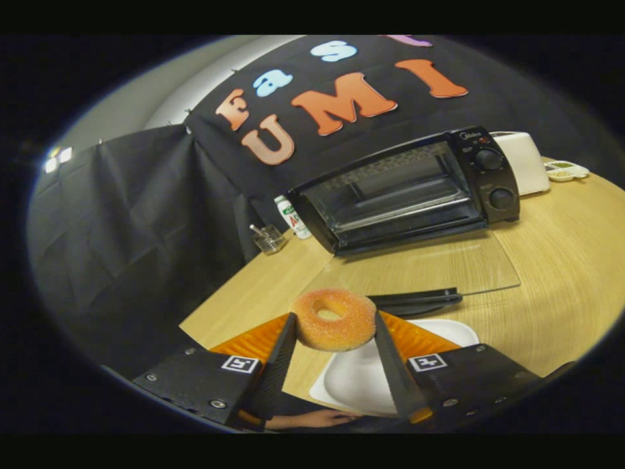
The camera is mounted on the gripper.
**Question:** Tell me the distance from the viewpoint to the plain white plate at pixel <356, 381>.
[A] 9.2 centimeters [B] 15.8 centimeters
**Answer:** B

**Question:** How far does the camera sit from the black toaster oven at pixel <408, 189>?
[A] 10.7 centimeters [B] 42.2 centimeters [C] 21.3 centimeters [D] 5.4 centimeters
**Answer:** B

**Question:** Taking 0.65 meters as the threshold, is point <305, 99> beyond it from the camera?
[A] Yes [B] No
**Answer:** A

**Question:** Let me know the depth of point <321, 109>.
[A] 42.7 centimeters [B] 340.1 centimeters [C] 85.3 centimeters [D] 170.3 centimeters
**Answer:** C

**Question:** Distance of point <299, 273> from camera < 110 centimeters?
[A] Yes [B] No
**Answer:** A

